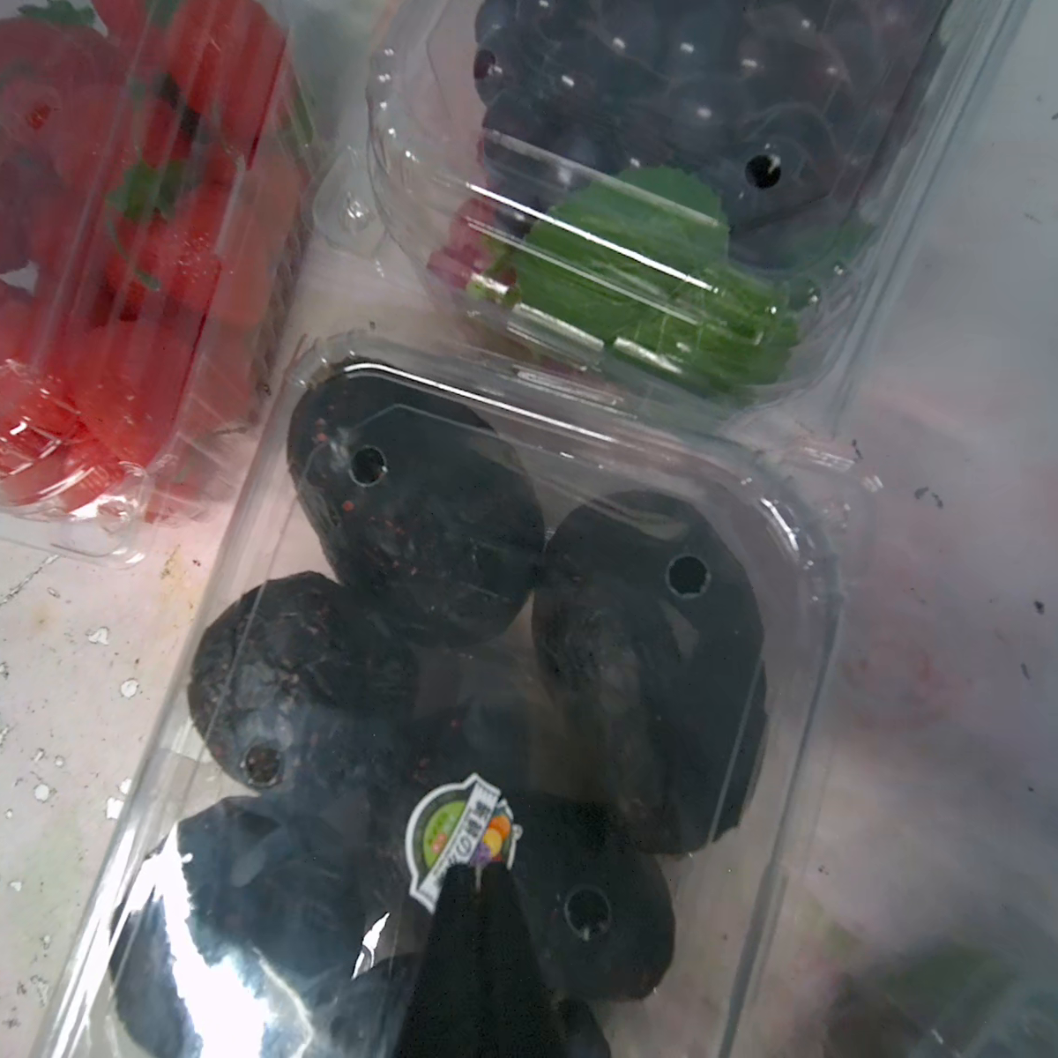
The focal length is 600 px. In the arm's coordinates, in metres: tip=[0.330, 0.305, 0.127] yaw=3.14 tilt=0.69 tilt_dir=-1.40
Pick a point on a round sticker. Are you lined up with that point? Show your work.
Round sticker: at (461, 829)
Spot straight below the gripper: (487, 840)
Gap right in the picture ≈ -0.005 m
Gap up in the picture ≈ 0.002 m
Picture right, in the arm's axes = (cos(yaw), sin(yaw)) = (cos(3.14), sin(3.14)) = (-1.000, 0.002)
Picture up, in the arm's axes = (-sin(yaw), cos(yaw)) = (-0.002, -1.000)
Move = gap right × picture right + gap up × picture up = -0.005 × (-1.000, 0.002) + 0.002 × (-0.002, -1.000) = (0.005, -0.002) m
Goal = tip + move = (0.330, 0.305) + (0.005, -0.002) = (0.335, 0.303) m
Distance to move = √(0.005² + (-0.002)²) = 0.005 m
Lined up (within 0.02 m)? 0.005 < 0.02, so yes
